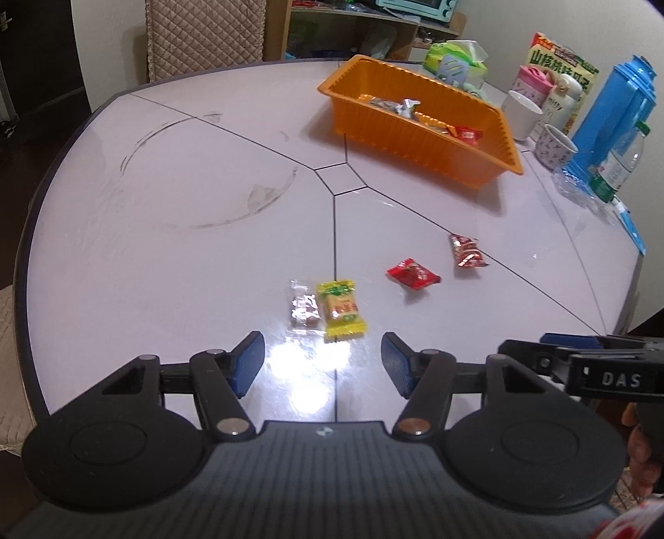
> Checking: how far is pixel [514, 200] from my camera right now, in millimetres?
397 millimetres
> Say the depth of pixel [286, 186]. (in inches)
12.8 inches
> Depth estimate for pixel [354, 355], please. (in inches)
9.2 inches
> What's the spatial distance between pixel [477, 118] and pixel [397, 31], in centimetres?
98.9 centimetres
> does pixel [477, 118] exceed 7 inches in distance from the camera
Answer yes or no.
yes
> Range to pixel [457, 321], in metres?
0.266 metres
